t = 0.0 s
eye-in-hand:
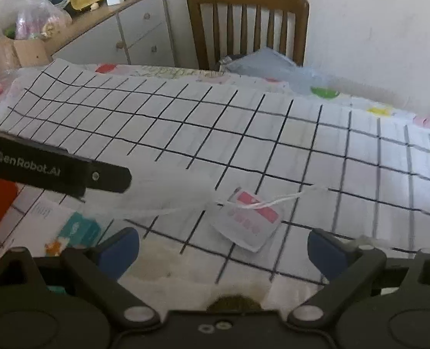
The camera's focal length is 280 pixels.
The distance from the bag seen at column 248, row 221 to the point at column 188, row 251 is 2 in.
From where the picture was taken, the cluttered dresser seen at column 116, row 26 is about 30 in away.
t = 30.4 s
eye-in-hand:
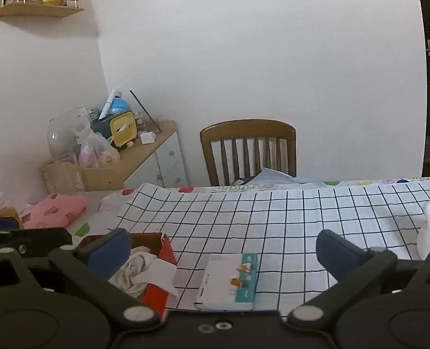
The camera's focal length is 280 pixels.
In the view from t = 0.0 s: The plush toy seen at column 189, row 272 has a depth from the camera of 9 in.
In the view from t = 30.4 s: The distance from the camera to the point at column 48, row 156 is 38 in.
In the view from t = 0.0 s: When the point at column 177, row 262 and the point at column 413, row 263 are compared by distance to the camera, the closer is the point at column 413, row 263.
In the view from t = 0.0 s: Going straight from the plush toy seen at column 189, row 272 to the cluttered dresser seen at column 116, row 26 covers 32 in.
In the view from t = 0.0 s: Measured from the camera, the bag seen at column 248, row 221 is 9 in away.
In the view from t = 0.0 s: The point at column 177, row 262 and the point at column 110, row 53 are 30 in apart.
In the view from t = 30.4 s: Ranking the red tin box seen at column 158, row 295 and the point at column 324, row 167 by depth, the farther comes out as the point at column 324, row 167.
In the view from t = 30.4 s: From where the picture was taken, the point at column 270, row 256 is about 19 in away.
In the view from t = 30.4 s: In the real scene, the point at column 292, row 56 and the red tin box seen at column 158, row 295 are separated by 45 in, point to point.
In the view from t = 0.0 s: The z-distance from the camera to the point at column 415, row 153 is 11 in.
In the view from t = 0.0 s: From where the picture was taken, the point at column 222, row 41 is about 40 in away.
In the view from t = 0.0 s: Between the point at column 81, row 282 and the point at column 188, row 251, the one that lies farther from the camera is the point at column 188, row 251.
